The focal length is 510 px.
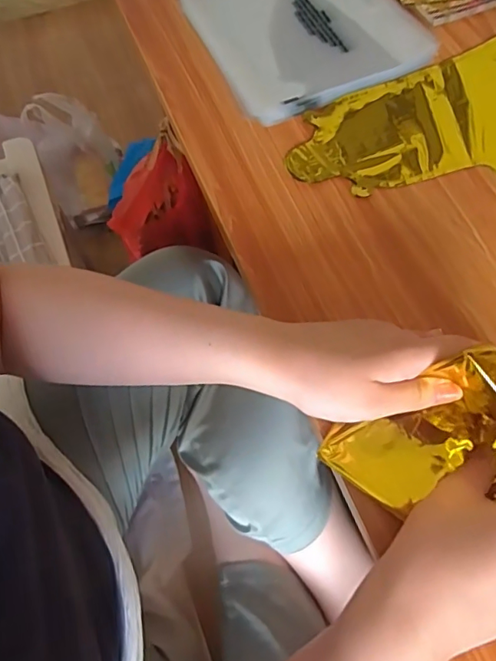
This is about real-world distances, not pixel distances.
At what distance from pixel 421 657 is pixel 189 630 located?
1.368 ft

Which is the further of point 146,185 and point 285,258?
point 146,185

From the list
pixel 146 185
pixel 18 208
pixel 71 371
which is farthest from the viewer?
pixel 18 208

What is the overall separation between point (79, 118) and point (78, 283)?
1.055 m

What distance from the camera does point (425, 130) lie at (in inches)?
18.41

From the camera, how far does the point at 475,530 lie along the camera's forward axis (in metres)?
0.294

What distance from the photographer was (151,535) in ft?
2.109

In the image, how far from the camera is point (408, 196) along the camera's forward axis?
43.1cm

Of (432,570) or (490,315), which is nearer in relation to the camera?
(432,570)

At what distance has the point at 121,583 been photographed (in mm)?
505

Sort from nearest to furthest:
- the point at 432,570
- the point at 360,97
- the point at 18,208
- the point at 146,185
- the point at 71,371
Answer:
1. the point at 432,570
2. the point at 71,371
3. the point at 360,97
4. the point at 146,185
5. the point at 18,208

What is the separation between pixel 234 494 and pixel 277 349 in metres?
0.250

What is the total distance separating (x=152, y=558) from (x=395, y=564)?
41.1 cm

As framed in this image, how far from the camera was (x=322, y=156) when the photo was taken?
0.446 m

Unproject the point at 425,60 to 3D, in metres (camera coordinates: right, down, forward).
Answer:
(0.182, -0.283, 0.484)

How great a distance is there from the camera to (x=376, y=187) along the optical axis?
43.7 centimetres

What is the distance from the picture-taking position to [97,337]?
1.233 feet

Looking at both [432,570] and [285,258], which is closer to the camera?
[432,570]

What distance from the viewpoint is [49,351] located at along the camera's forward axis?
0.390 metres

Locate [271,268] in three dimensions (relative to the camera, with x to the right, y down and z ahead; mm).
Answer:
(19, -58, 420)

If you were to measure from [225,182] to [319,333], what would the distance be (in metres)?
0.184

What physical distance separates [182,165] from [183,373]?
367 millimetres

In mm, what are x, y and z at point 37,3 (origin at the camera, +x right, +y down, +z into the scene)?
(-685, -1076, 1513)
